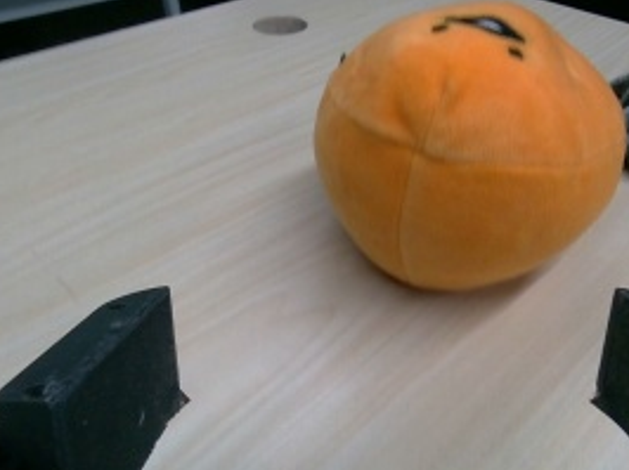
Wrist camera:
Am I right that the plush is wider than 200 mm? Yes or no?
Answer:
No.
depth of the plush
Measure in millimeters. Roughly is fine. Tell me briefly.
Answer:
The distance from the camera to the plush is 163 mm.
